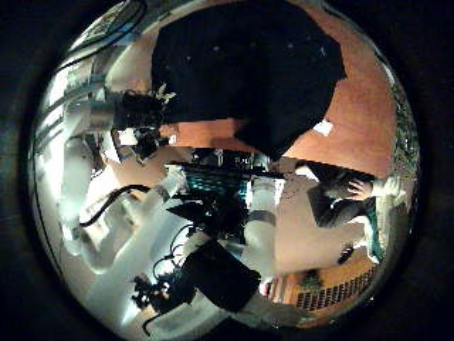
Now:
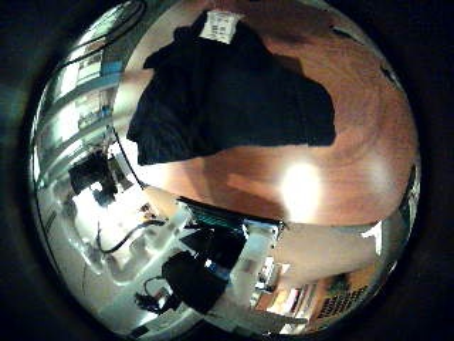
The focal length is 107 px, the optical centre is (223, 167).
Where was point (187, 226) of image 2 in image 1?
[176, 196]
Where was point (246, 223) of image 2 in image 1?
[252, 180]
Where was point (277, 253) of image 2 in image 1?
hidden
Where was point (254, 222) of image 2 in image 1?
[260, 177]
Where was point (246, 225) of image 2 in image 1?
[251, 181]
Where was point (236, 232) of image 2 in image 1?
[233, 198]
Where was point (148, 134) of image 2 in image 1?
[176, 69]
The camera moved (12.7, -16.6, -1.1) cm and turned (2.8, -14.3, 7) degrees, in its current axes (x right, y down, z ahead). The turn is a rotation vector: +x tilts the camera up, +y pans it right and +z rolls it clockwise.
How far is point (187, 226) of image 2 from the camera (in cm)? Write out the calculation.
Match in image 1: (176, 196)
Lens distortion: too large to triangulate
Estimated depth: about 61.4 cm
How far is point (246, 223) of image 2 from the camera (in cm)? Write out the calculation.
Match in image 1: (252, 180)
Lens distortion: too large to triangulate
Estimated depth: about 37.8 cm
